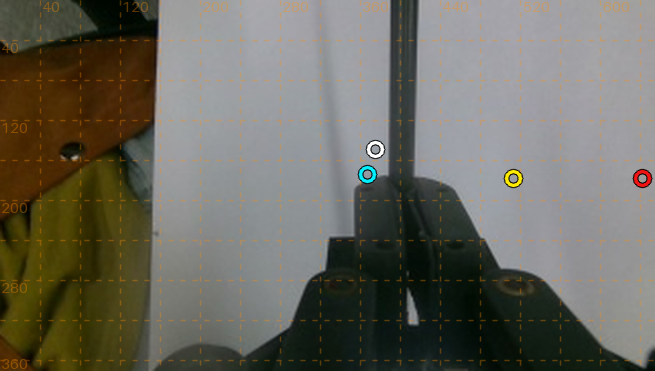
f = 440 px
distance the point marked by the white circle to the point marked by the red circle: 0.122 metres
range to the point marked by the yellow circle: 0.198 metres
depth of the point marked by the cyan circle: 0.211 metres
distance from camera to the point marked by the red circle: 0.188 metres
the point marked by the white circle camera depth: 0.212 metres
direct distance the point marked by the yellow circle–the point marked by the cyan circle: 0.068 metres
